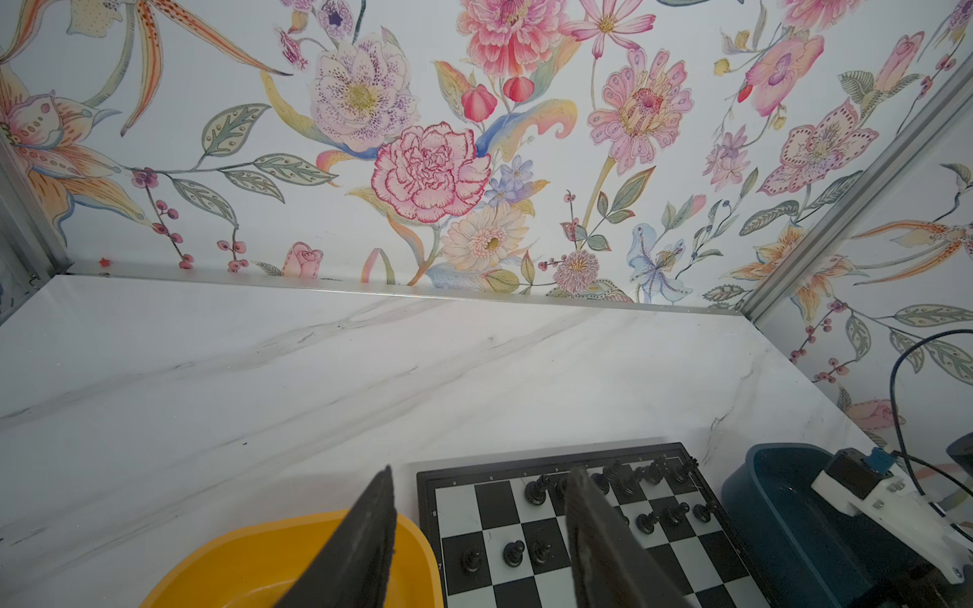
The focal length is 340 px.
Horizontally in the image, which side of the gripper is the corner square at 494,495 on?
Answer: right
Are the parallel jaws to the right of the black pawn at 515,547? Reply YES or NO.
Answer: NO
Going by the photo, to move the yellow tray at 241,571 to where the black pawn is, would you go right or left?
Answer: right
Which vertical direction in the image leads the gripper away from the black pawn?
Answer: up
